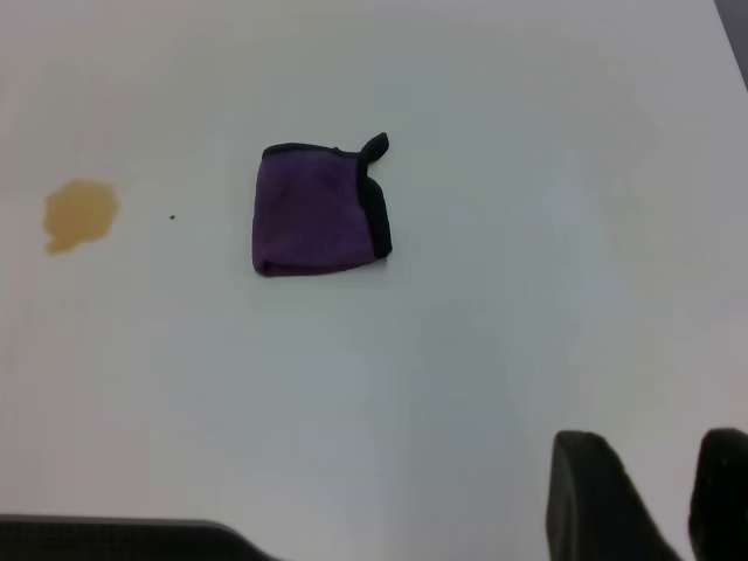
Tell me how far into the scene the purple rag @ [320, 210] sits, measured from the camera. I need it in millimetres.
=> About 577 mm.
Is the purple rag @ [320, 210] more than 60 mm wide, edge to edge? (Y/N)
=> Y
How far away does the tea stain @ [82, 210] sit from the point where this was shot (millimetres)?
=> Roughly 596 mm.
